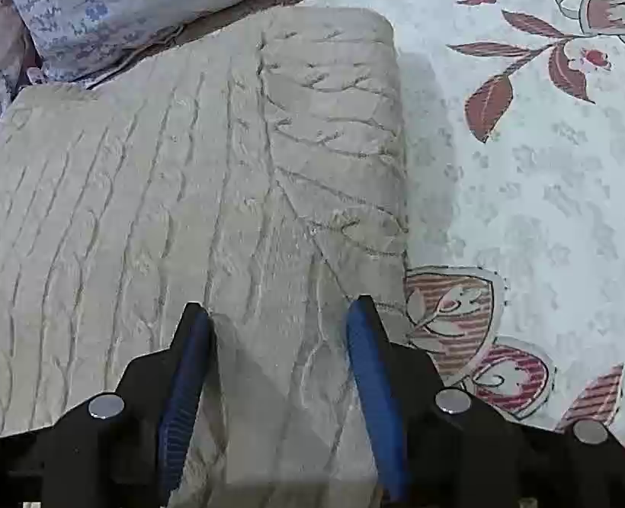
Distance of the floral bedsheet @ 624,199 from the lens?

13.6cm

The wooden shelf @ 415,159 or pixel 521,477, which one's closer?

Wooden shelf not found

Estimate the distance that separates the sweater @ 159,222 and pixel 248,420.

7.3cm

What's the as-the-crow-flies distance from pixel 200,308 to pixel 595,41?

20.1cm

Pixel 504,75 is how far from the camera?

18.1cm

